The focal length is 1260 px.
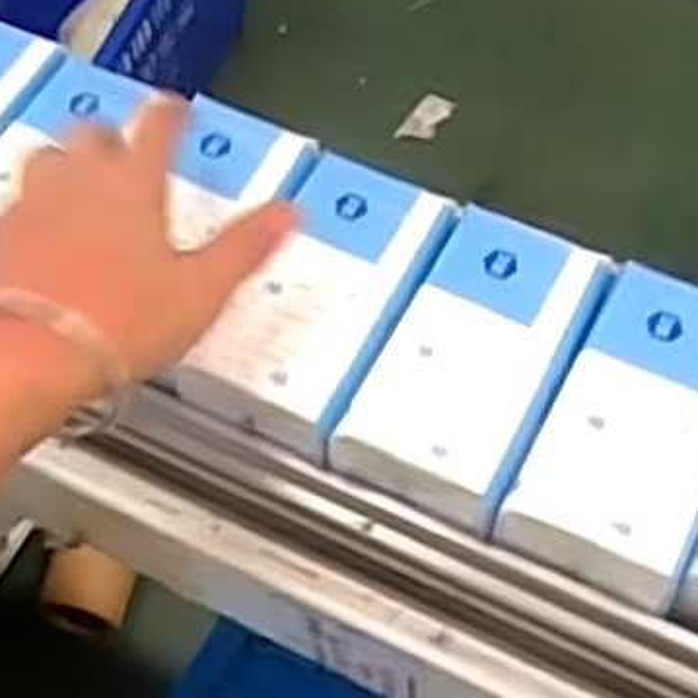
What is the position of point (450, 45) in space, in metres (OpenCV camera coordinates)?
(0.167, -0.500, 2.074)

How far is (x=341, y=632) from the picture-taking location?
0.54 meters

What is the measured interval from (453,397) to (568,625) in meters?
0.10

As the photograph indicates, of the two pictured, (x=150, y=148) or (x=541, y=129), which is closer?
(x=150, y=148)

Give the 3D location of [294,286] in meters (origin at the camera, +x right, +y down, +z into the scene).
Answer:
(-0.022, -0.025, 0.500)

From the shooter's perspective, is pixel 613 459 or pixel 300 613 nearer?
pixel 613 459

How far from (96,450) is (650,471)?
24.2cm

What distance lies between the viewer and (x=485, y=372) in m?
0.48

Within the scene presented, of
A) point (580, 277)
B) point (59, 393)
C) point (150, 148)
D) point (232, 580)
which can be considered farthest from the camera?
point (232, 580)

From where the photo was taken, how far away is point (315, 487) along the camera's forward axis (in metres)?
0.50

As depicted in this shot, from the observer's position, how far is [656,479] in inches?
17.91

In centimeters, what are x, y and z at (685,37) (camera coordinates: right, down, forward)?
(55.1, -51.1, 208.3)

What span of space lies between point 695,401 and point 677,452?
0.02 meters

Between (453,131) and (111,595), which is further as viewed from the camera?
(453,131)

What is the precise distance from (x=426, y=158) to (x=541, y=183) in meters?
0.17

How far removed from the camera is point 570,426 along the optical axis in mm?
470

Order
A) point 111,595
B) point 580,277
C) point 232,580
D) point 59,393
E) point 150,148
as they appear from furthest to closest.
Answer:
point 111,595
point 232,580
point 580,277
point 150,148
point 59,393

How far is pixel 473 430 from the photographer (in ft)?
1.52

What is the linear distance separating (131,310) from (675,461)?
201mm

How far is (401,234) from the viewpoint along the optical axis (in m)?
0.51

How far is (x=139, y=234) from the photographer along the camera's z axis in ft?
1.39

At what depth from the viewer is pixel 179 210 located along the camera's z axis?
0.53 metres

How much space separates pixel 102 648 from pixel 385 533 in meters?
0.97
